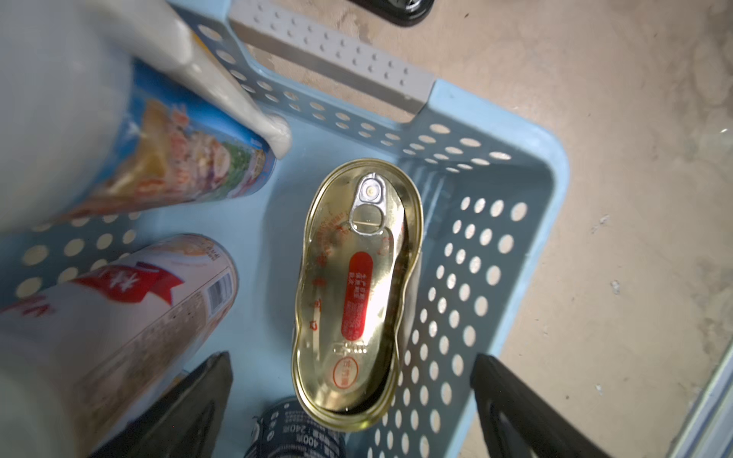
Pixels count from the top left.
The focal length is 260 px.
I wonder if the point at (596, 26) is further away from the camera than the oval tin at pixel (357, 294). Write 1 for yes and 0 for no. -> 1
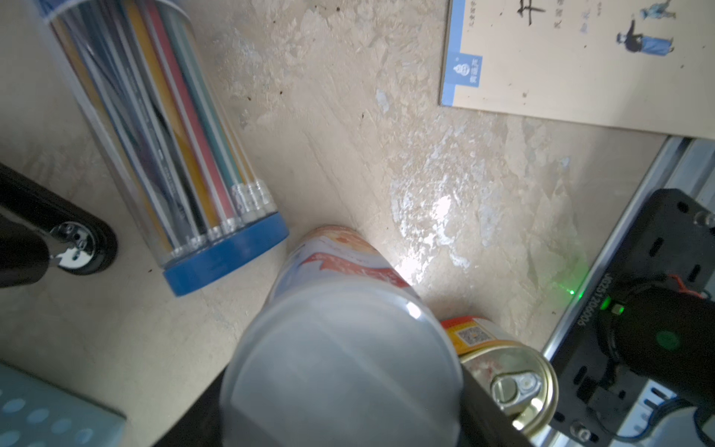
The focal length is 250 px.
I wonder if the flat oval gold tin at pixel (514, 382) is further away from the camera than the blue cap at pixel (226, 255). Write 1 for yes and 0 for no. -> 1
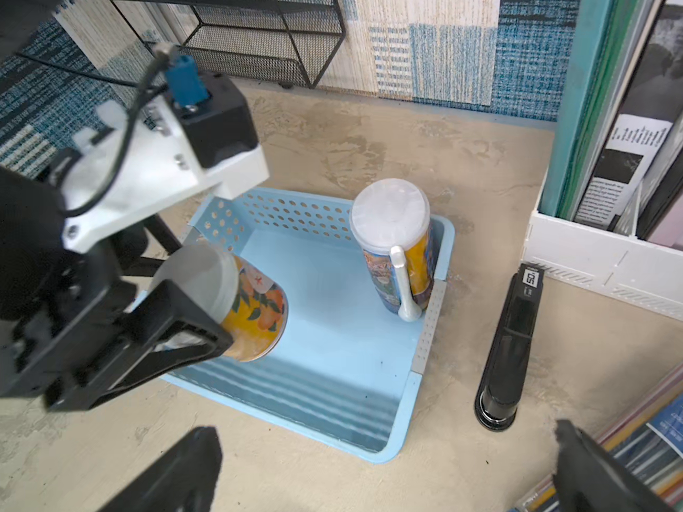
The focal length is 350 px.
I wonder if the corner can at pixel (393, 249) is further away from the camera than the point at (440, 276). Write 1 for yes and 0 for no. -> 0
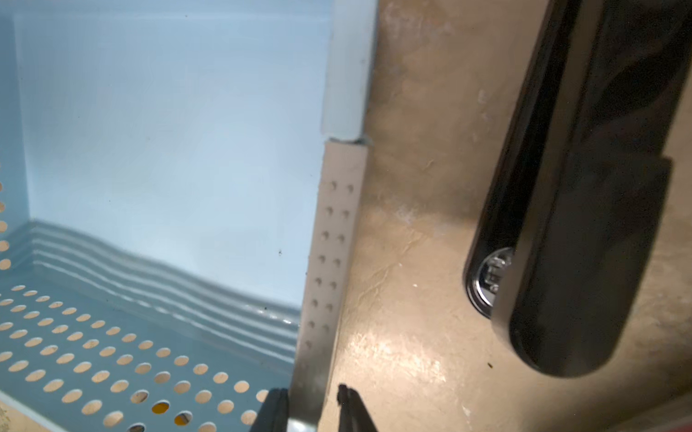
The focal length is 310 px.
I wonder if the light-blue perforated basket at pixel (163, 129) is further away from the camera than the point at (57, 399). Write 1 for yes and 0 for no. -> 1
